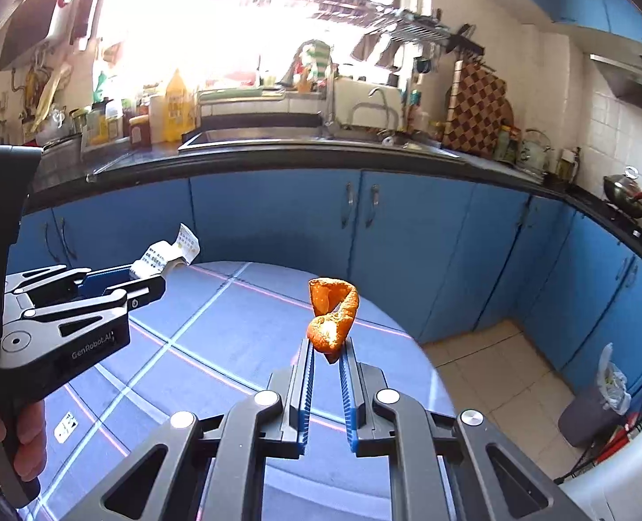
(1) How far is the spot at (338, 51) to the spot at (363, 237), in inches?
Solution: 31.0 in.
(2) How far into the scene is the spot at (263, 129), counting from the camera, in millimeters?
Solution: 932 mm.
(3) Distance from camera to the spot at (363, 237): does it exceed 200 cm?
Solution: No.
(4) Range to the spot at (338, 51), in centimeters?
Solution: 84.0 cm.
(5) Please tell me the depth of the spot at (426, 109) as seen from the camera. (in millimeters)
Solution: 1039 mm.
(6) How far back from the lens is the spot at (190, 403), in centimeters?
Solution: 24.6 cm.
